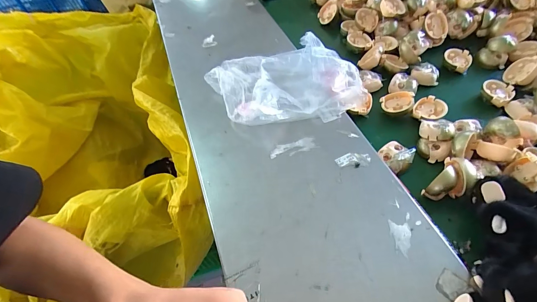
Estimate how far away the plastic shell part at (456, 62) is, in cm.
52.9
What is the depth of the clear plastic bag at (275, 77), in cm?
46.8
